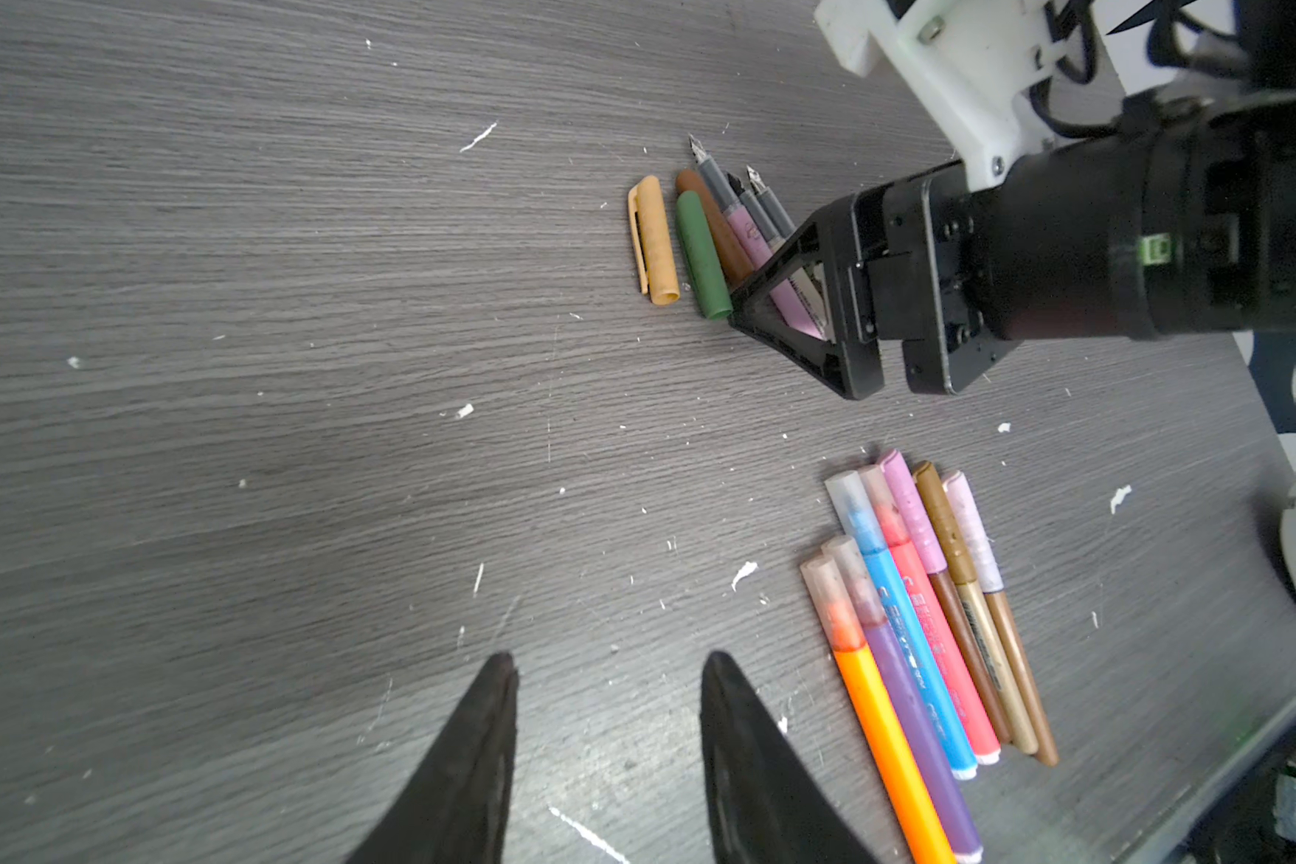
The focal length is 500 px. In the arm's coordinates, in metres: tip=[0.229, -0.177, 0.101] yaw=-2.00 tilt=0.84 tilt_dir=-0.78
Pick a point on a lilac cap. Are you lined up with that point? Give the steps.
Lilac cap: pixel (895, 468)
Spot straight below the gripper: (508, 635)
Offset right in the image ≈ 0.189 m
Offset up in the image ≈ 0.066 m
Image right, in the arm's axes = (cos(yaw), sin(yaw)) = (cos(-2.00), sin(-2.00)) = (-0.416, -0.909)
Image up, in the arm's axes = (-sin(yaw), cos(yaw)) = (0.909, -0.416)
Move = offset right × image right + offset up × image up = 0.189 × (-0.416, -0.909) + 0.066 × (0.909, -0.416) = (-0.019, -0.199) m
Target = tip + move = (0.229, -0.177) + (-0.019, -0.199) = (0.210, -0.376) m
Length of the move = √((-0.019)² + (-0.199)²) = 0.200 m
Lined up (within 0.02 m)? 0.200 ≥ 0.02, so no
